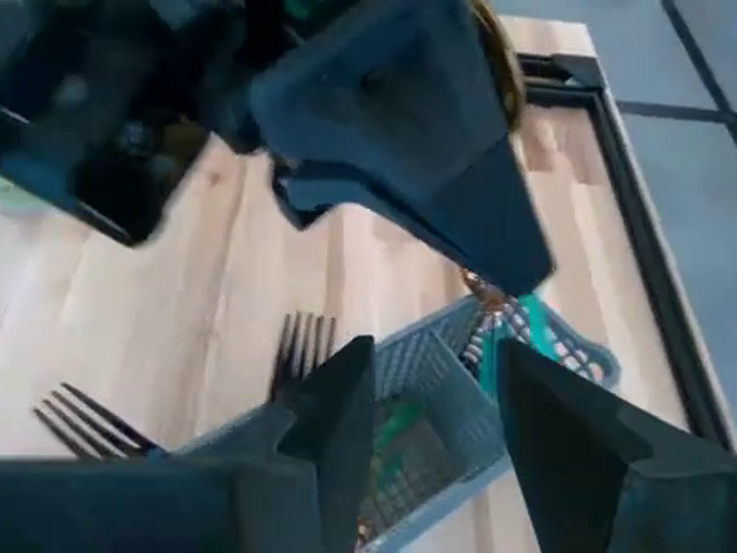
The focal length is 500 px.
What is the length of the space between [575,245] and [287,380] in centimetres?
36.0

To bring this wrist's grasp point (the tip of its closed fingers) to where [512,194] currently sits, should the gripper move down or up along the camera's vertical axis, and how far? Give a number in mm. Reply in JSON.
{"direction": "up", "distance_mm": 37}

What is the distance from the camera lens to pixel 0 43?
95mm

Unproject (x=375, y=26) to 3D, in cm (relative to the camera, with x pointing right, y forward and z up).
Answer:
(0.1, 10.2, 5.1)

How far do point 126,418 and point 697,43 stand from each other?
2501mm

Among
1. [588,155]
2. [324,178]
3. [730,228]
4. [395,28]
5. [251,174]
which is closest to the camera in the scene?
[395,28]

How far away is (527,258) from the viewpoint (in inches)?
4.82

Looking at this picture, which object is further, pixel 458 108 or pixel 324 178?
pixel 324 178

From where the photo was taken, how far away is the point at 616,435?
0.063m

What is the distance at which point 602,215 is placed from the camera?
20.56 inches

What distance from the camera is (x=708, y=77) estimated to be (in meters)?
1.891

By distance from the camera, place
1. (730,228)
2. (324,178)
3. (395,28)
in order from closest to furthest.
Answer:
(395,28)
(324,178)
(730,228)

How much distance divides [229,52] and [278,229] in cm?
36.0

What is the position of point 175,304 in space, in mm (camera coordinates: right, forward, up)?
(-165, 434, -24)

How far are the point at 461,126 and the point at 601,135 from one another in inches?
21.84

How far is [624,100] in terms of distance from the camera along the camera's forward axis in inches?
69.85

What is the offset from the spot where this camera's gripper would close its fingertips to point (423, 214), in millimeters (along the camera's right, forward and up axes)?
(-3, 7, 32)

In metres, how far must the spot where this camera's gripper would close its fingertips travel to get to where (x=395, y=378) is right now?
0.238

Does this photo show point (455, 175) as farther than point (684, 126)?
No

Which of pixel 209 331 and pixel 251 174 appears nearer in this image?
pixel 209 331

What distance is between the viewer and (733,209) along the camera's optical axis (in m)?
1.542

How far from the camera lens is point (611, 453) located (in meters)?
0.060

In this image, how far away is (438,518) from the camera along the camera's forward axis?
0.608 ft

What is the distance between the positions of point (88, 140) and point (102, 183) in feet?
0.035

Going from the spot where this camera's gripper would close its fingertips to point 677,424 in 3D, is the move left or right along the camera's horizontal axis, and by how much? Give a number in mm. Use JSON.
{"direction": "right", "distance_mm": 248}

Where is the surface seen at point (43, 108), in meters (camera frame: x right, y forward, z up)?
(-0.067, 0.105, 0.035)

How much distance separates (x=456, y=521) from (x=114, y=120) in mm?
349
